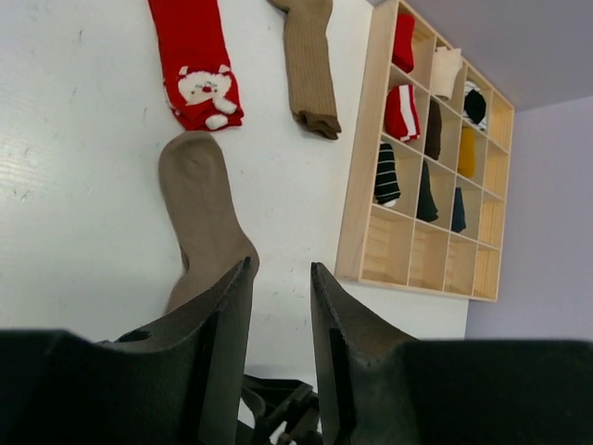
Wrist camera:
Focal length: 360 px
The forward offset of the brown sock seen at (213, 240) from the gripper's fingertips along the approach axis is 0.172 m.
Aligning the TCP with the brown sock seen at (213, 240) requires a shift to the left.
